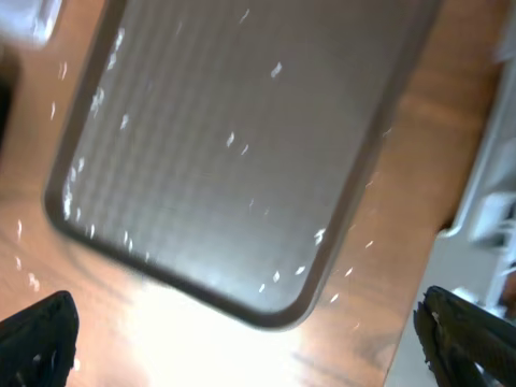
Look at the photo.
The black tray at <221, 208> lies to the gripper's left.
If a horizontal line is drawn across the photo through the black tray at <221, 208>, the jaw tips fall below it.
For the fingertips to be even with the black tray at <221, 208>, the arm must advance 23.2 centimeters.
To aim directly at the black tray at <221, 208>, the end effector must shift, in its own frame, down.
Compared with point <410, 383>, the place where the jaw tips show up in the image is higher.
